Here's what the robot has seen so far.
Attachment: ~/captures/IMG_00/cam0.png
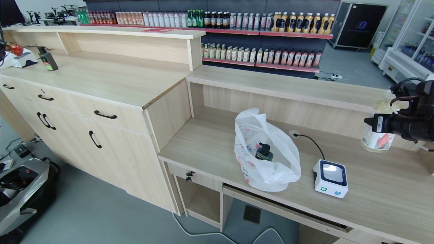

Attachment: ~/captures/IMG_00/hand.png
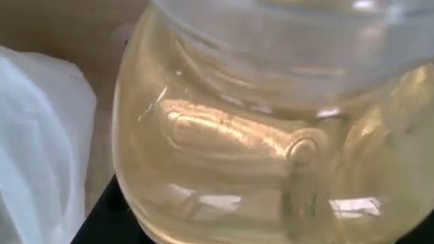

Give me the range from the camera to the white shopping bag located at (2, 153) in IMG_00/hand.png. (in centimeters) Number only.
29.7
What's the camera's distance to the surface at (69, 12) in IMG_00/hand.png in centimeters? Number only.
47.6
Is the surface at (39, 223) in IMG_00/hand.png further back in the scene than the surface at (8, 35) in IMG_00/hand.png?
no
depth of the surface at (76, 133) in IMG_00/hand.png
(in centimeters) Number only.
34.7
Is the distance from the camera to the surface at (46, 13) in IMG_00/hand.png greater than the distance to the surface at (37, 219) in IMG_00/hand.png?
yes
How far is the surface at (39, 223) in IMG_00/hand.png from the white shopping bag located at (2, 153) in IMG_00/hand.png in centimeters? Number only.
8.0
